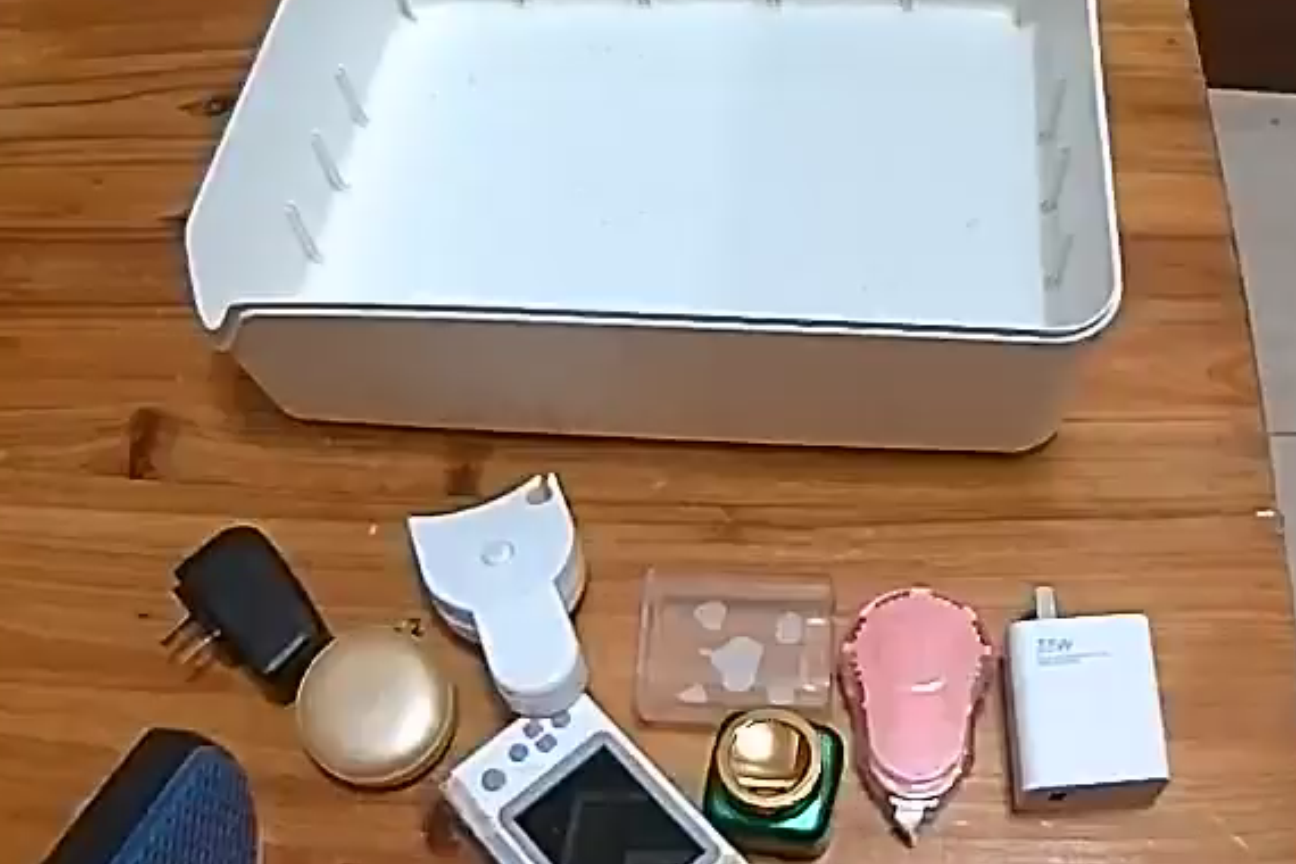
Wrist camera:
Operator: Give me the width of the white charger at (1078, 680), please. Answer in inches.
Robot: Close to 1.8 in.
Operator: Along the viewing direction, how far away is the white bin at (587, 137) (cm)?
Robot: It's 56.0 cm away.
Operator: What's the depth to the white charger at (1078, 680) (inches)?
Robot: Close to 15.9 in.
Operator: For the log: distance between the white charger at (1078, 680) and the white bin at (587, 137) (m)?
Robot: It's about 0.296 m.
